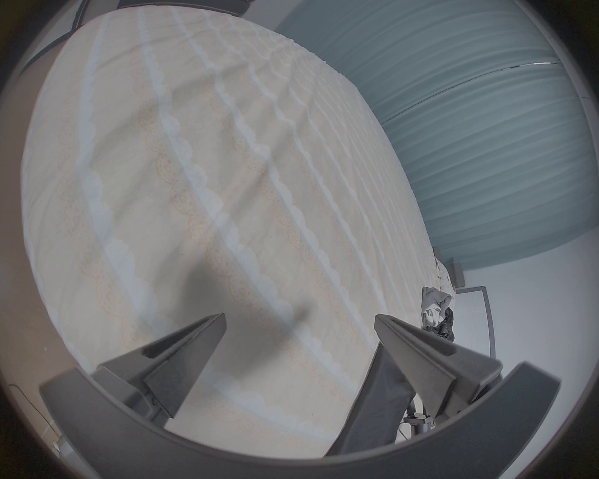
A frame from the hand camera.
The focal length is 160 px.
Which one is closer up, the spot at [191, 199] or the spot at [314, 336]?
=> The spot at [191, 199]
The spot at [268, 354] or the spot at [442, 214]: which one is farther away from the camera?
=> The spot at [442, 214]
Checking: how far is the spot at [439, 249] from my camera right now in metres?
=> Approx. 1.371 m
Looking at this photo, is the spot at [318, 95] or the spot at [353, 270] farther from where the picture was taken?
=> The spot at [318, 95]
